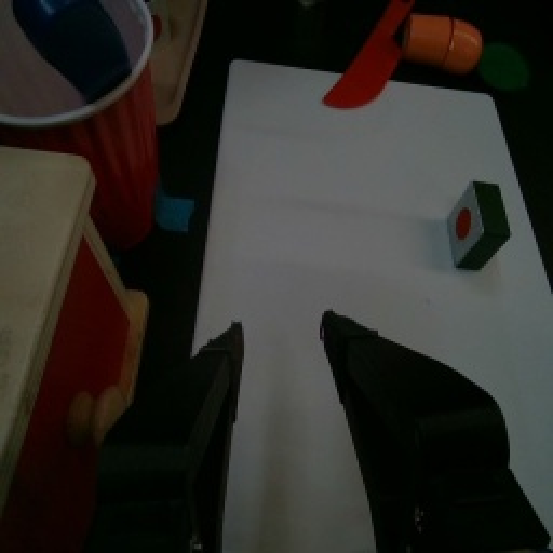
Q: Would the centre of the photo get closer to the block @ (476,225) if the block @ (476,225) were nudged slightly leftward? Answer in JSON.
A: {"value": "yes"}
Q: True or false: from the camera, it is false that the block @ (476,225) is right of the red knife @ (368,76)? Answer in JSON.
A: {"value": "false"}
Q: Seen through the back of a slide of this image, which side holds the red knife @ (368,76), right or left? Answer in JSON.
A: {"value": "left"}
